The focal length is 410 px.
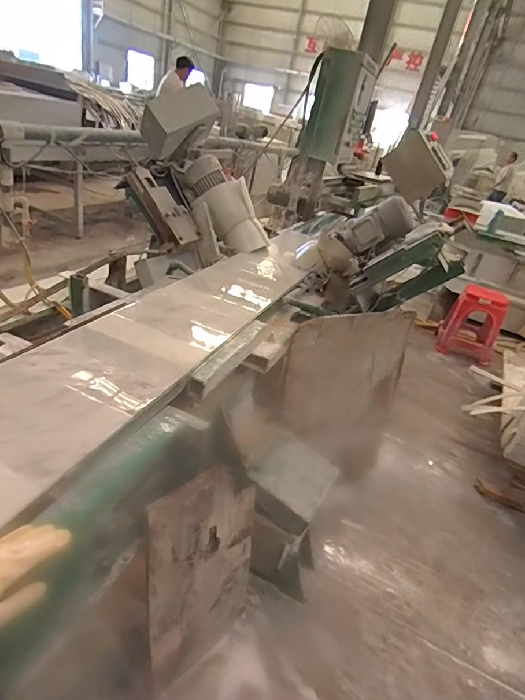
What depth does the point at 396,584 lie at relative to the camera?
1.355 metres

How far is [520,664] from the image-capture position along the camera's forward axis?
1210 mm

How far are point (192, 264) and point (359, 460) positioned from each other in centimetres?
105.1

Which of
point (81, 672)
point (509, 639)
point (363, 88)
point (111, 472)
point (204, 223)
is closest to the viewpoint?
point (111, 472)

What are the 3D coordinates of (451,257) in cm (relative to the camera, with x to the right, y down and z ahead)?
(61.1, -30.0, 134.3)

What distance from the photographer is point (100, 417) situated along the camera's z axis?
744 millimetres

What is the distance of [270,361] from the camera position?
118.3 cm

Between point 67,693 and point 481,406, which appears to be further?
point 481,406

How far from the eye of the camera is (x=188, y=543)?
2.959 feet

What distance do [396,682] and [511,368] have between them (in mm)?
1728

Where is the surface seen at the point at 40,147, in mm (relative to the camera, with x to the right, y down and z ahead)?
(-1121, -1024, 2097)

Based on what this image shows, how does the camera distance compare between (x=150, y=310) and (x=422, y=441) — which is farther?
(x=422, y=441)

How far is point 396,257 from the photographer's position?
1.294 m

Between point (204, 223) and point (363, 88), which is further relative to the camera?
point (363, 88)

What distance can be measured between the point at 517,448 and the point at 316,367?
0.873m

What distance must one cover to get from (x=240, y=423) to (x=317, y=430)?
0.406 m

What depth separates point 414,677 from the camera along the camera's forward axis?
44.81 inches

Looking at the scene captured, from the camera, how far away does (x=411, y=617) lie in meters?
1.269

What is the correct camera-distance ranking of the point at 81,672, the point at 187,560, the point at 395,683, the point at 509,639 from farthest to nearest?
1. the point at 509,639
2. the point at 395,683
3. the point at 81,672
4. the point at 187,560

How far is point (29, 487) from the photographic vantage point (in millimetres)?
597

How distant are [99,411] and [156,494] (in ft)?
0.655

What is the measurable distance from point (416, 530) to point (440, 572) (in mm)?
163

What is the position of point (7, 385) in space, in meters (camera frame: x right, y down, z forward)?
(-0.482, 0.066, 0.784)
